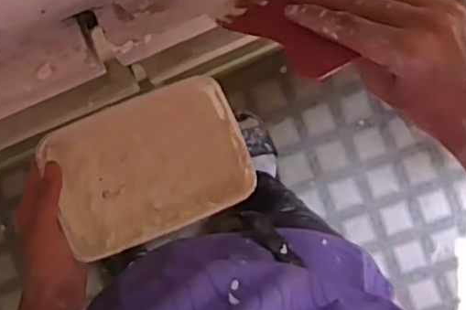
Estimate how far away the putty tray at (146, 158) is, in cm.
51.9
